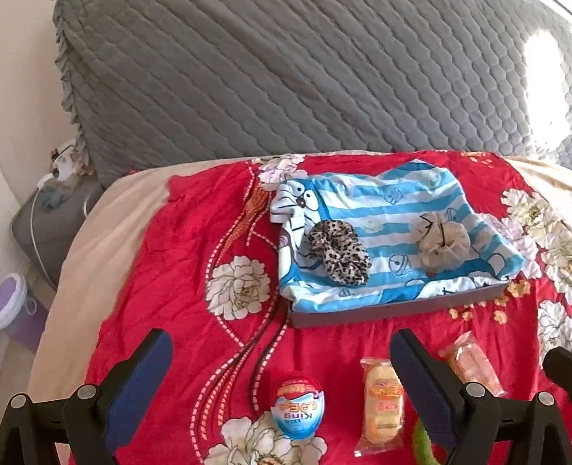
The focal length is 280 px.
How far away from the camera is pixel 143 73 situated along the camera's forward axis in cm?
49.3

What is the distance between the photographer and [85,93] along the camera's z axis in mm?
468

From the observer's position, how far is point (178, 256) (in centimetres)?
40.2

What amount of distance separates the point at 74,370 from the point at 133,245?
0.233m

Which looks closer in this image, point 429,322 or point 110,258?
point 429,322

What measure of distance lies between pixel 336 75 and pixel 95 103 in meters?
0.574

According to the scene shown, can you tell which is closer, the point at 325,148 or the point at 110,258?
the point at 110,258

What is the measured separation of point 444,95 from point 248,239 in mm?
708

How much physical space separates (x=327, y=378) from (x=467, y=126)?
0.814 metres

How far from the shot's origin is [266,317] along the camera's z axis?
336mm

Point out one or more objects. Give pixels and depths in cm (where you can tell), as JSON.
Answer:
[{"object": "chocolate egg", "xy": [300, 405], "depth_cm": 22.5}, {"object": "blue striped cartoon cloth", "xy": [384, 214], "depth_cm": 43.6}, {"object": "clear snack pack", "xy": [471, 362]}, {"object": "yellow snack pack", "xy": [382, 400], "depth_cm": 23.2}, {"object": "purple-lidded jar", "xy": [8, 305]}, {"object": "green ring", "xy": [423, 448]}]

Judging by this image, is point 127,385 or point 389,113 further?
point 389,113

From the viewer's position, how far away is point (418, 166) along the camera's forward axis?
457mm

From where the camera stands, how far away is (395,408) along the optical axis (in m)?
0.224

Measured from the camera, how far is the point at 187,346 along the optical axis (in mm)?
304

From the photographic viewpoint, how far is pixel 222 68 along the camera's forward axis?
1.759ft

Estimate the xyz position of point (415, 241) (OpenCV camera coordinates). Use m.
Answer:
(0.191, 0.012, 0.384)

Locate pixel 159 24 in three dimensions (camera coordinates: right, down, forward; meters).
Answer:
(-0.269, -0.454, 0.439)
